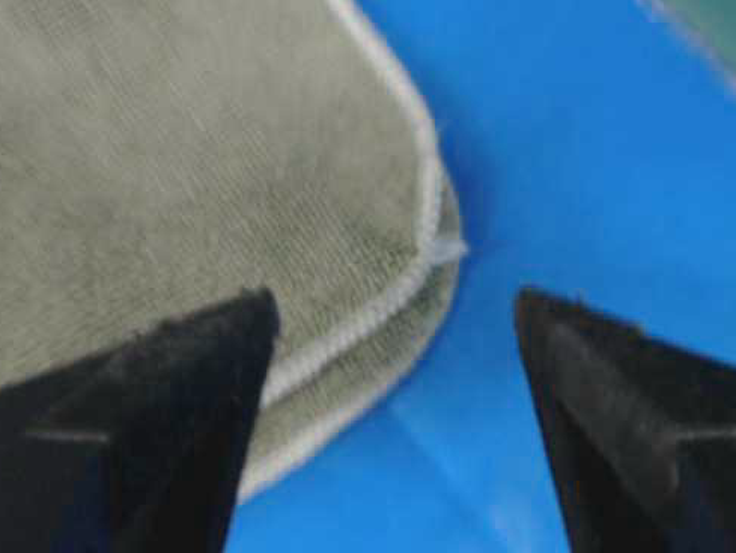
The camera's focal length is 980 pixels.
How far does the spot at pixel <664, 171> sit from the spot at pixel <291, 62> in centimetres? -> 9.8
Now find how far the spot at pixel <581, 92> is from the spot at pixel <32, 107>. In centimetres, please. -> 13.6
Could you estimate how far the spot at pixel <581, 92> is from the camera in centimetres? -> 24.9
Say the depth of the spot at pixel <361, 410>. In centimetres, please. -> 22.9
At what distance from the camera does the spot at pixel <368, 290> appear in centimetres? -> 22.5
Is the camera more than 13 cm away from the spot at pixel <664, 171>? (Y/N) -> Y
